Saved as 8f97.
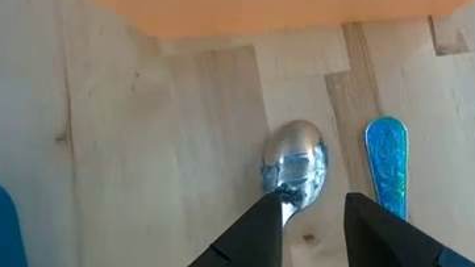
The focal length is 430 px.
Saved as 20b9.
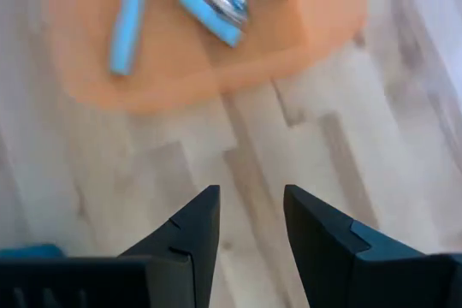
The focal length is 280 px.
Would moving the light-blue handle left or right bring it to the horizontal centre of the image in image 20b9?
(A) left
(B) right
B
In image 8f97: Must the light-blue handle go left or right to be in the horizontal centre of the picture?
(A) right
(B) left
B
